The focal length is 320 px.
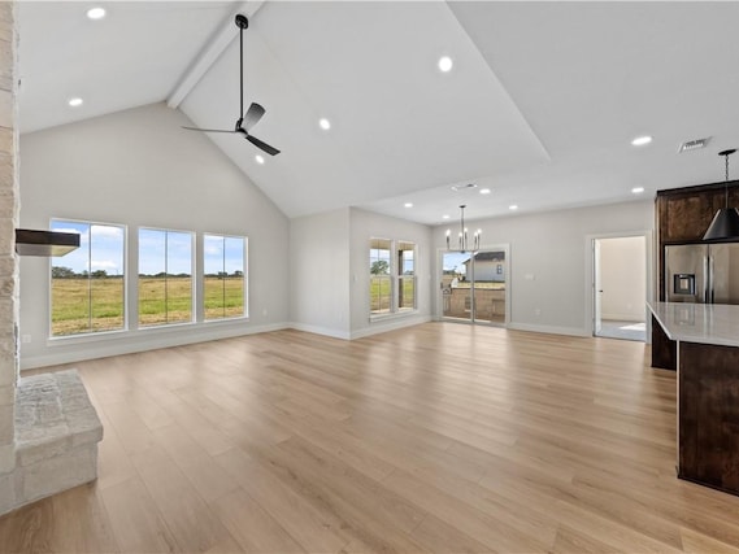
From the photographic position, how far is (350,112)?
13.8 feet

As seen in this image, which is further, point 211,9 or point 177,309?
point 177,309

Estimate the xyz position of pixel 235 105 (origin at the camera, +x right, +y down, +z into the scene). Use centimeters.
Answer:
(-212, -273, 514)

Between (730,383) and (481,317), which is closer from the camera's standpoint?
(730,383)

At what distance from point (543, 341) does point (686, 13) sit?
5107 millimetres

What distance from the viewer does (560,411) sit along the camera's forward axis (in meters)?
2.93

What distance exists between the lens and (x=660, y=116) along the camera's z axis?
2875 millimetres

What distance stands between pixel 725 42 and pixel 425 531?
11.6 feet

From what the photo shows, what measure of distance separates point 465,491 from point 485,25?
320 centimetres

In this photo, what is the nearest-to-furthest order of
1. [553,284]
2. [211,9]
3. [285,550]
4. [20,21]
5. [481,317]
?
[285,550] → [20,21] → [211,9] → [553,284] → [481,317]

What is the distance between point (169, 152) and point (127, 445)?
5.16 m

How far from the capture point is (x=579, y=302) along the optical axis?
651 centimetres

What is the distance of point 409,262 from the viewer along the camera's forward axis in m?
8.37

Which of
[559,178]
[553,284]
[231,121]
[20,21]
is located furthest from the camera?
[553,284]

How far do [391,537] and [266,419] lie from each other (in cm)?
166

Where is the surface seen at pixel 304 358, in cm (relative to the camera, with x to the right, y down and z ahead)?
(-99, 126, 495)

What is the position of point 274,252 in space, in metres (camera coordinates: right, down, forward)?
(-2.18, -0.58, 7.47)

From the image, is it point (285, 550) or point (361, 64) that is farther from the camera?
point (361, 64)

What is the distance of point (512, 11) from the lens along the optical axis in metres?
2.24

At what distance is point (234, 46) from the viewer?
4.21 metres

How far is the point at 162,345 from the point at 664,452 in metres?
6.68

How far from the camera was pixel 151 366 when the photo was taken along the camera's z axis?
15.0 feet

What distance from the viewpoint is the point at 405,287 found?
8.24m
